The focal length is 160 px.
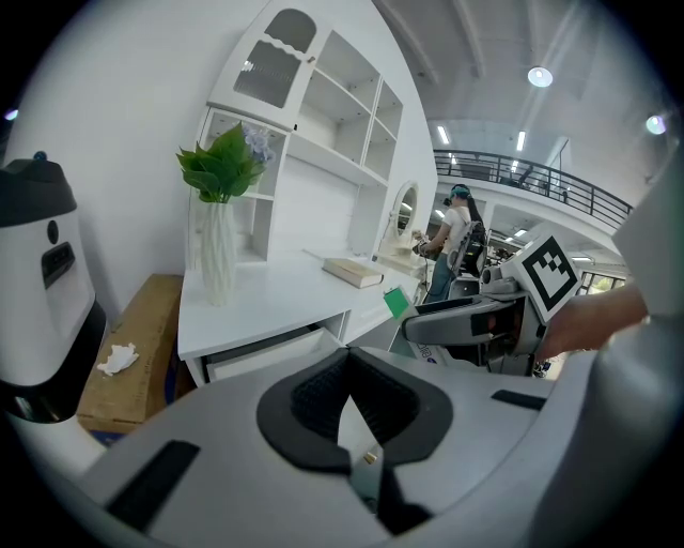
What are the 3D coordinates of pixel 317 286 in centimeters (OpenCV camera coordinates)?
(-8.3, 4.6, 50.8)

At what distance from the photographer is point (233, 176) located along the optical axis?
22.5 centimetres

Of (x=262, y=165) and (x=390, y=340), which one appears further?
(x=390, y=340)

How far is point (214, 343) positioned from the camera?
206mm

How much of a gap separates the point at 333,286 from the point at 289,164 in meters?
0.667

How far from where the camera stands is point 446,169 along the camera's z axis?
3.455 m

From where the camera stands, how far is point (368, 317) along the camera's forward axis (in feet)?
1.813

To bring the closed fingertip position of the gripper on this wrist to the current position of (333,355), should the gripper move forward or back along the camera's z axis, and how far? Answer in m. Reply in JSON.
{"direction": "back", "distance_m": 0.019}

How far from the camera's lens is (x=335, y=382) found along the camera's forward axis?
0.083m

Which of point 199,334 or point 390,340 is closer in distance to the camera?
point 199,334

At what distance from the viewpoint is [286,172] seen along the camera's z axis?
28.40 inches

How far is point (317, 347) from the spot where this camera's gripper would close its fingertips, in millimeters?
439

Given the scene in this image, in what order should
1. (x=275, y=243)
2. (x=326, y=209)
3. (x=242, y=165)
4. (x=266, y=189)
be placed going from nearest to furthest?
1. (x=242, y=165)
2. (x=266, y=189)
3. (x=275, y=243)
4. (x=326, y=209)

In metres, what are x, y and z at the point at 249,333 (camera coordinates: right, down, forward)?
(-0.167, 0.109, 0.252)

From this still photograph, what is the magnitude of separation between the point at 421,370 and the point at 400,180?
1771 millimetres

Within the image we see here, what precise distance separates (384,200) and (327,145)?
1.601 feet

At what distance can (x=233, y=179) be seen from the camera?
0.229 m

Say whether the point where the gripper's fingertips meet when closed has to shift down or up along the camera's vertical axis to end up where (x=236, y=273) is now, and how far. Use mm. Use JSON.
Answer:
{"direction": "up", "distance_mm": 49}

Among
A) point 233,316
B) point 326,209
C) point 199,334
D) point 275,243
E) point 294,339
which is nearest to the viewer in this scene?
point 199,334

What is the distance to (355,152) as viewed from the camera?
2.420ft

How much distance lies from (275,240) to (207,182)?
626mm

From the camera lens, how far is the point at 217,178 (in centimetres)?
20.4

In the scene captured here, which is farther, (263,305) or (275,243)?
(275,243)

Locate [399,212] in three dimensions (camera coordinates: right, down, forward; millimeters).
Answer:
(572, -620, 1573)

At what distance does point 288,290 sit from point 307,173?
2.282 ft

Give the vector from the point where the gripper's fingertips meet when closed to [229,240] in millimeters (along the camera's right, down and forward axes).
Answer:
(-228, -114, 159)

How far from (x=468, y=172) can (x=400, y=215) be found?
11.409 feet
